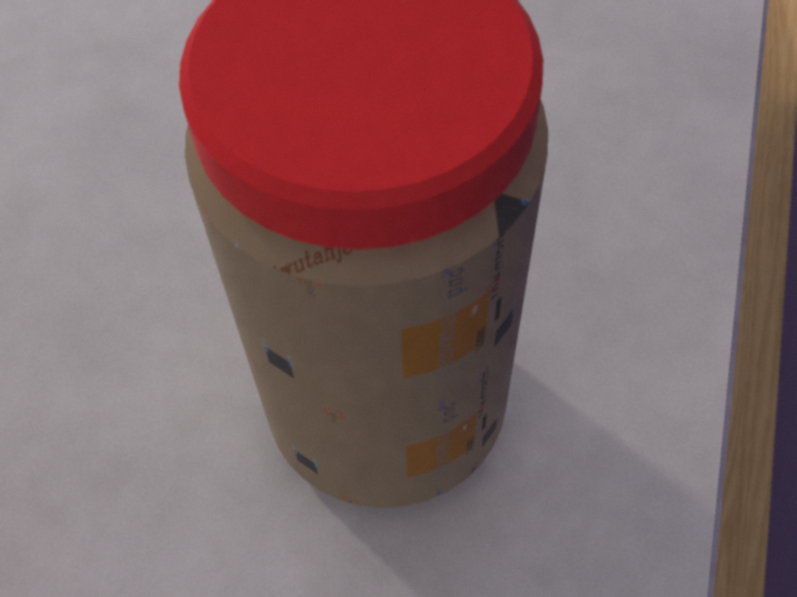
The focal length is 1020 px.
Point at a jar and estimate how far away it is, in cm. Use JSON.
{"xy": [372, 223], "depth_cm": 15.9}
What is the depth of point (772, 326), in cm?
121.1
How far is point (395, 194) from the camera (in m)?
0.156
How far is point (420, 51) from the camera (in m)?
0.170
